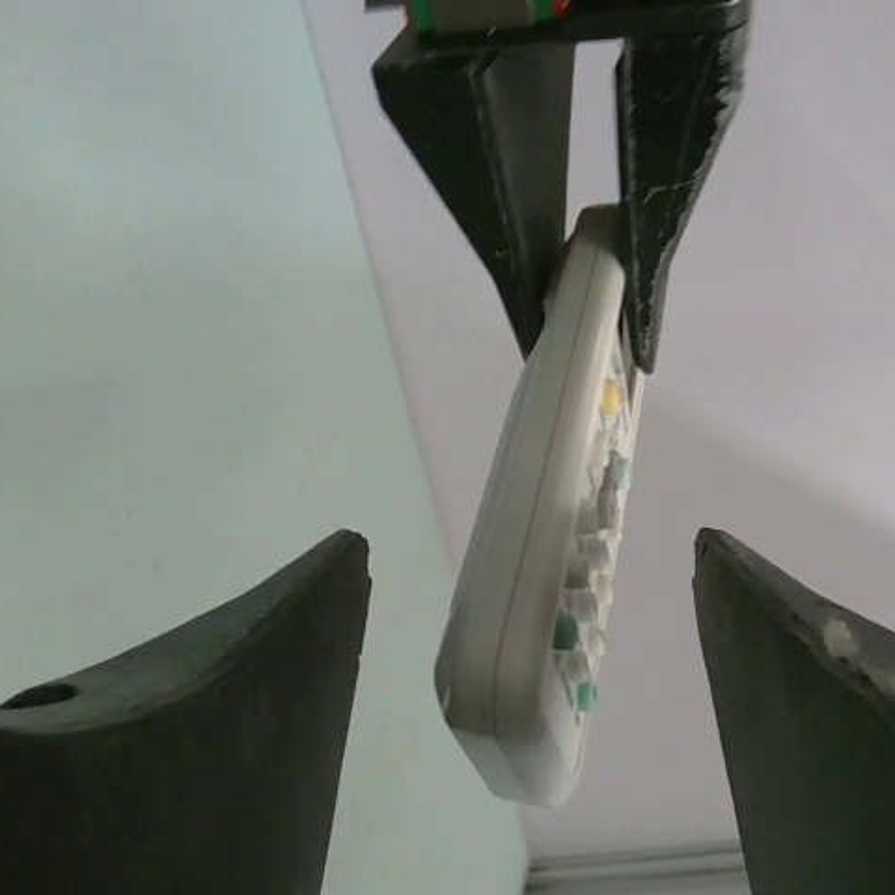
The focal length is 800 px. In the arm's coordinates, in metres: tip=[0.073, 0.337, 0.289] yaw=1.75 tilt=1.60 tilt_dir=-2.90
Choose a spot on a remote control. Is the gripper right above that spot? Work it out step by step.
Remote control: pixel (534, 592)
Where the gripper would land: (529, 543)
Error right in the image ≈ -0.015 m
Error up in the image ≈ -0.023 m
Image right, in the arm's axes = (cos(yaw), sin(yaw)) = (cos(1.75), sin(1.75)) = (-0.178, 0.984)
Image up, in the arm's axes = (-sin(yaw), cos(yaw)) = (-0.984, -0.178)
Move = error right × image right + error up × image up = -0.015 × (-0.178, 0.984) + (-0.023) × (-0.984, -0.178) = (0.025, -0.011) m
Target = tip + move = (0.073, 0.337) + (0.025, -0.011) = (0.098, 0.326) m
Length of the move = √(0.025² + (-0.011)²) = 0.027 m
Lined up (within 0.02 m)? 0.027 ≥ 0.02, so no
